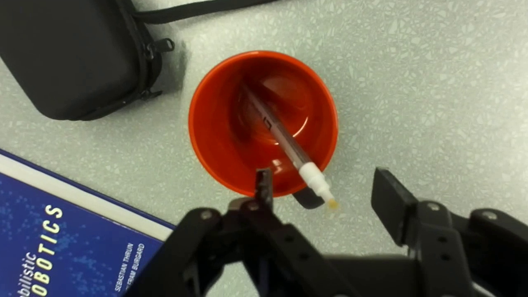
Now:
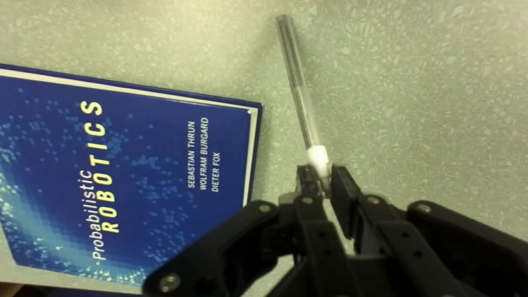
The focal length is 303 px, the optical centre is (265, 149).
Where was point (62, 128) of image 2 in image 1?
[24, 218]
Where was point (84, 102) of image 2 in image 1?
[49, 206]
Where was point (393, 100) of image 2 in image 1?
hidden
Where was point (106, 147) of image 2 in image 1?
[56, 241]
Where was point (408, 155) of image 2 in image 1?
out of view
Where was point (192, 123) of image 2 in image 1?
[131, 245]
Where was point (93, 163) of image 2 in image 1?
[40, 250]
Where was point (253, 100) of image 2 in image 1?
hidden
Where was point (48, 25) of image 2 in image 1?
[42, 132]
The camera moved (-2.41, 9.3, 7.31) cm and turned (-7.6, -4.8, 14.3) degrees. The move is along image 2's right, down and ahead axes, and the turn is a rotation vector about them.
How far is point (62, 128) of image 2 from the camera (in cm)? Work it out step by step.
Match in image 1: (24, 218)
Lens distortion: small
Without the rotation = (24, 218) rotated by (7.6, 4.8, -14.3) degrees = (86, 223)
Parallax in y = 223 − 128 = 95 px
Pixels from centre = 223 − 149 = 74 px
Depth = (focal length × move down − pixels from centre × move ahead) / parallax = (303 × 9.3 − 74 × 7.31) / 95 = (2817.9 − 540.94) / 95 = 2276.96 / 95 = 24.0 cm
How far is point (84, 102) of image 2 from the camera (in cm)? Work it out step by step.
Match in image 1: (49, 206)
Lens distortion: small
Without the rotation = (49, 206) rotated by (7.6, 4.8, -14.3) degrees = (104, 208)
Parallax in y = 208 − 102 = 106 px
Pixels from centre = 208 − 149 = 59 px
Depth = (focal length × move down − pixels from centre × move ahead) / parallax = (303 × 9.3 − 59 × 7.31) / 106 = (2817.9 − 431.29) / 106 = 2386.61 / 106 = 22.5 cm
